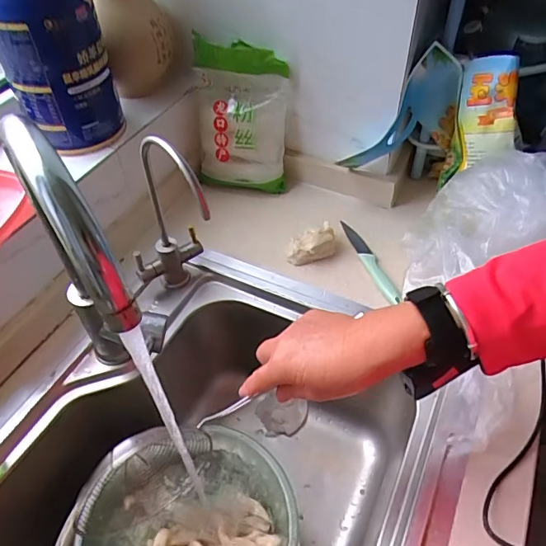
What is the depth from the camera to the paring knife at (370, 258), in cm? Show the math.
Edge pixels: (342, 220), (398, 303)
Physical size parallel to the image plane ≈ 14.3 cm
Size in pixels = √((398 − 342)² + (303 − 220)²) = 100 px
Focal length ≈ 470 px
Distance from the camera = focal length × physical size ÷ size in pixels = 470 × 14.3 ÷ 100 = 67.2 cm
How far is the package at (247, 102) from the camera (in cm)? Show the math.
Edge pixels: (241, 40), (241, 187)
Physical size parallel to the image plane ≈ 22.6 cm
Size in pixels = 187 − 40 = 147 px
Distance from the camera = focal length × physical size ÷ size in pixels = 470 × 22.6 ÷ 147 = 72.3 cm
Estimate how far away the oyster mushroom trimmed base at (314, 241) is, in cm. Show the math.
Edge pixels: (286, 257), (335, 235)
Physical size parallel to the image plane ≈ 7.6 cm
Size in pixels = √((335 − 286)² + (257 − 235)²) = 54 px
Distance from the camera = focal length × physical size ÷ size in pixels = 470 × 7.6 ÷ 54 = 66.1 cm
